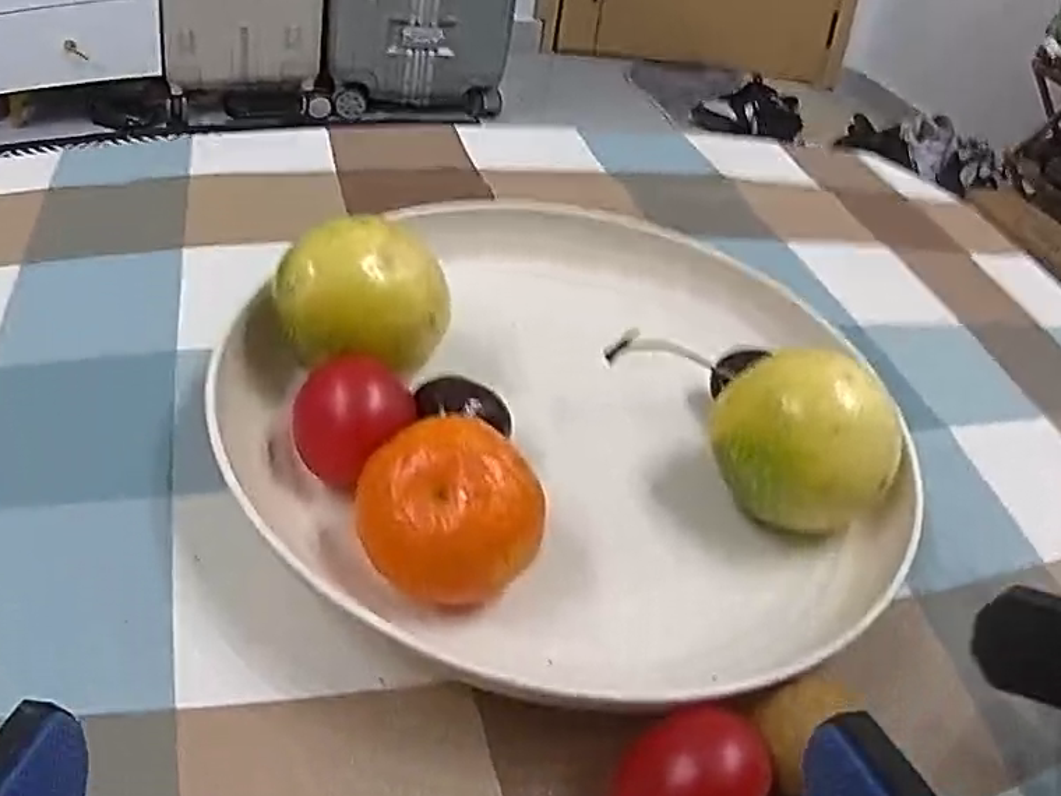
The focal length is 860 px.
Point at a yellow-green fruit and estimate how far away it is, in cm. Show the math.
Location: (360, 282)
Edges: (272, 286), (449, 299)
Size in the image = sqrt((449 - 272)^2 + (299 - 286)^2) = 177 px
True size: about 5.3 cm
Distance from the camera = focal length * true size / size in the image = 860 * 5.3 / 177 = 25.8 cm
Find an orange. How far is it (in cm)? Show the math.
Location: (446, 497)
Edges: (382, 445), (515, 577)
Size in the image = sqrt((515 - 382)^2 + (577 - 445)^2) = 187 px
True size: about 4.5 cm
Distance from the camera = focal length * true size / size in the image = 860 * 4.5 / 187 = 20.7 cm
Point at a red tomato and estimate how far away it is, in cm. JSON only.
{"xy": [693, 781], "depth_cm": 16.3}
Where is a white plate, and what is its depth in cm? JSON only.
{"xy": [655, 598], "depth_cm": 22.8}
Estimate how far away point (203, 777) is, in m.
0.183
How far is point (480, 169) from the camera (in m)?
0.416
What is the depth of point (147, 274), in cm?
32.8
